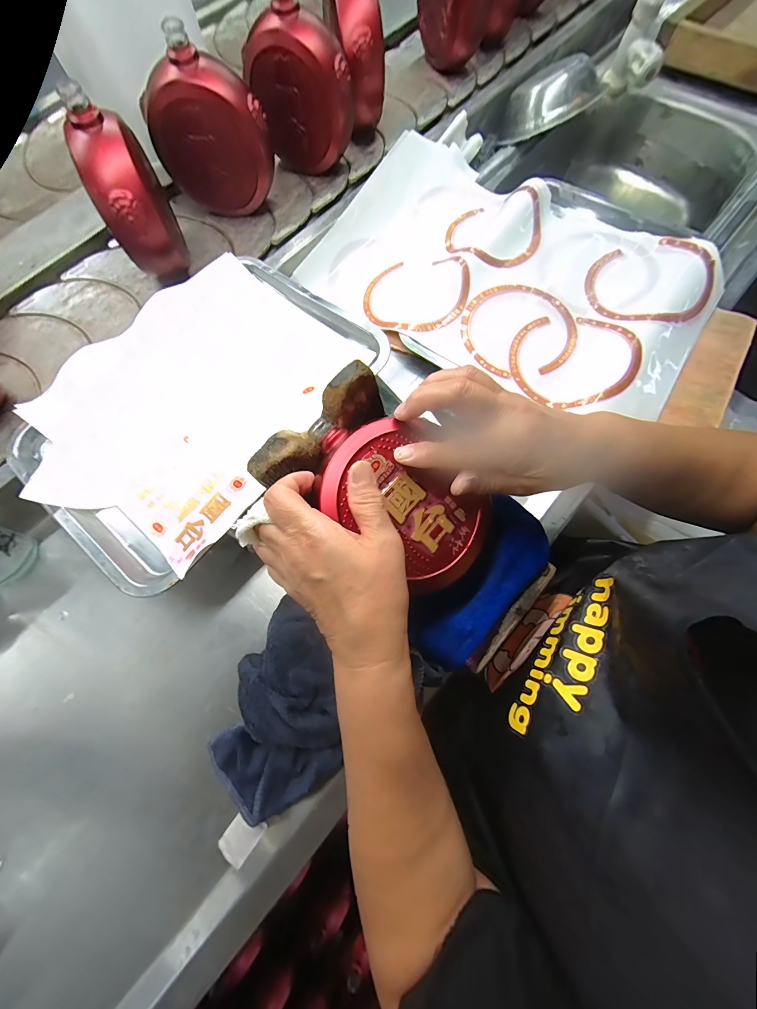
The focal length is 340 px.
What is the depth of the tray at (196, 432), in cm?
36.8
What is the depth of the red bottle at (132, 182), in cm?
38.9
